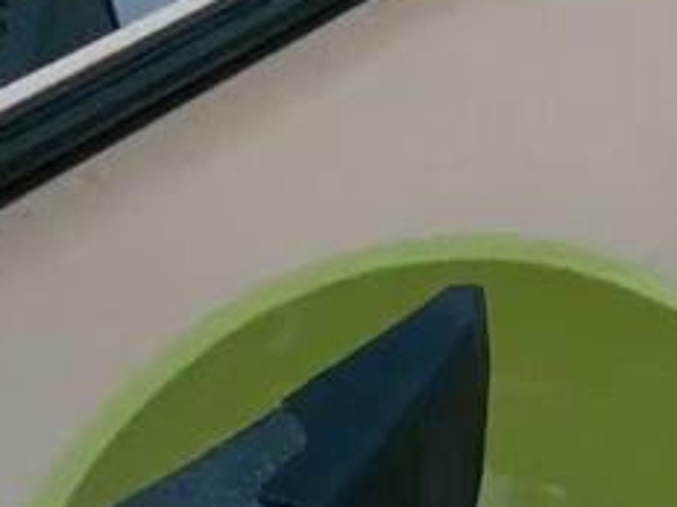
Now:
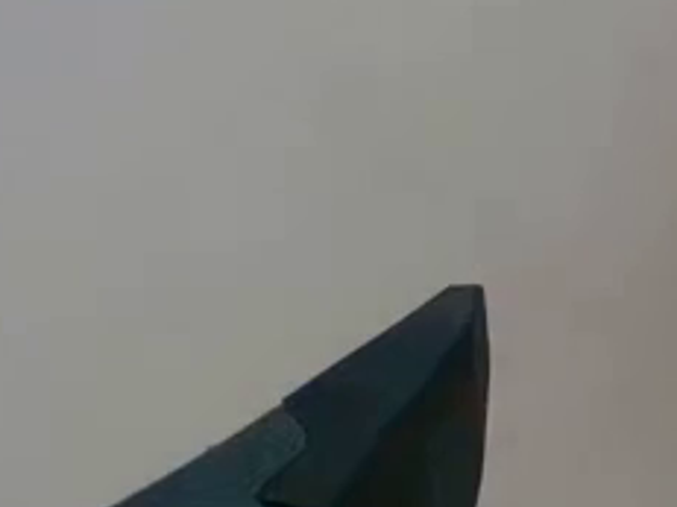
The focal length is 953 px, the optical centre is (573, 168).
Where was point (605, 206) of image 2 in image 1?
out of view
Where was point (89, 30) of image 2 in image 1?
hidden
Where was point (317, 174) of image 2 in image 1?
out of view
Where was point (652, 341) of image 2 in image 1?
out of view
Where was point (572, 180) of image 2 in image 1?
out of view
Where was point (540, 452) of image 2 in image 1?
out of view
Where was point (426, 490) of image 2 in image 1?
on the gripper
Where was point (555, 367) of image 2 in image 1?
out of view
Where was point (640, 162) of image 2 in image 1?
out of view
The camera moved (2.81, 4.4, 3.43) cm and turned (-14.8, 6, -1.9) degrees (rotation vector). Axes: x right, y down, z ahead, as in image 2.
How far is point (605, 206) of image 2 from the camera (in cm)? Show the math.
In image 1: out of view, so can't triangulate
Depth by eye ≈ 27.8 cm
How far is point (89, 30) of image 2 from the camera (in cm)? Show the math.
In image 1: hidden, so can't triangulate
Depth by eye ≈ 25.7 cm
